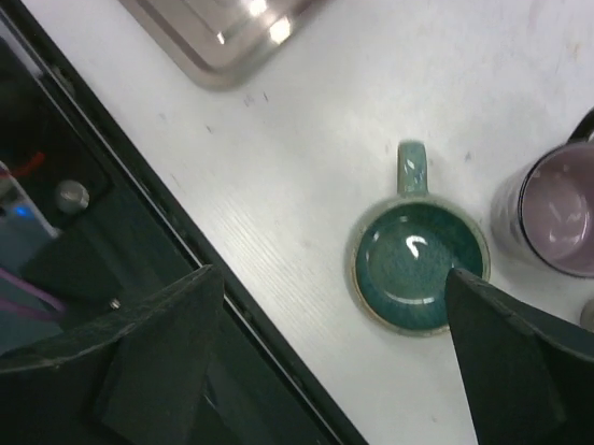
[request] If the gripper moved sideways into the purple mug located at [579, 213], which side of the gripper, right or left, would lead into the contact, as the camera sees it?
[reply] right
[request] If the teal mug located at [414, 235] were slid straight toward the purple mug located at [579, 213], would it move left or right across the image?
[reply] right
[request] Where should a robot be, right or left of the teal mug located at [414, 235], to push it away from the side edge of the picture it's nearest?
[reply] right
